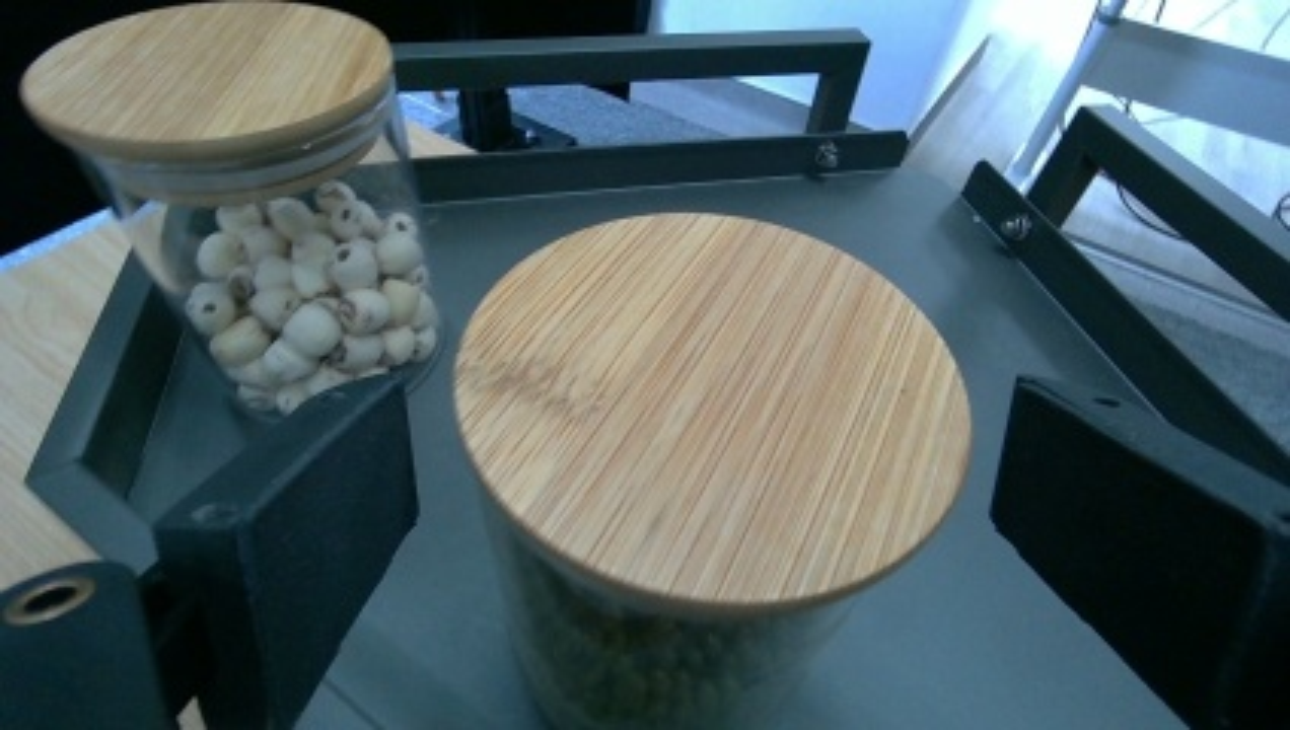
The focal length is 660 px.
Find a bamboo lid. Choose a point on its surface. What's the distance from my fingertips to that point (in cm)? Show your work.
Where the fingertips would meet: at (695, 402), depth ≈ 11.2 cm
Bamboo lid: at (713, 418), depth ≈ 8.1 cm
Forward = object depth − fingertip depth = 8.1 − 11.2 = -3.1 cm
Right of the fingertips ≈ 0.0 cm
Down from the fingertips ≈ 0.0 cm
Straight-line distance = √(forward² + right² + down²) = √((-3.1)² + 0.0² + 0.0²) = 3.1 cm
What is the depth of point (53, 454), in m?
0.15
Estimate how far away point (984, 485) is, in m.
0.18
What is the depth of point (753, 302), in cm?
9.6
